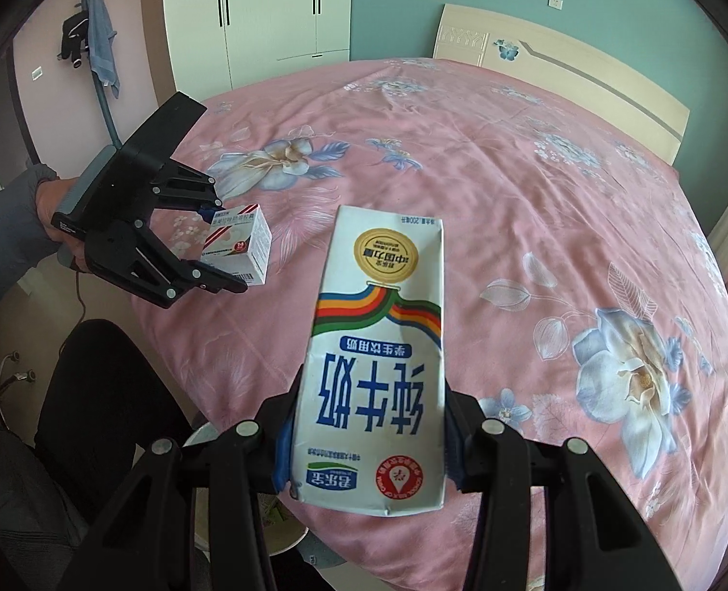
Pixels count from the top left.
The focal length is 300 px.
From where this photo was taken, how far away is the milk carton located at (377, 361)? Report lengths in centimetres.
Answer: 9.7 centimetres
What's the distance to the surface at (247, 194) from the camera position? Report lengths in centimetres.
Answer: 37.2 centimetres
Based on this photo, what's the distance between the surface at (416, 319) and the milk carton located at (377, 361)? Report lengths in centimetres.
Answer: 2.1 centimetres
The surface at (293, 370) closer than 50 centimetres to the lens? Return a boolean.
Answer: True
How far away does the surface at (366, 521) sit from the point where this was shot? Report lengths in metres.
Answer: 0.176 metres
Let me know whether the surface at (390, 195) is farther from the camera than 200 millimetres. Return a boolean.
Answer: True
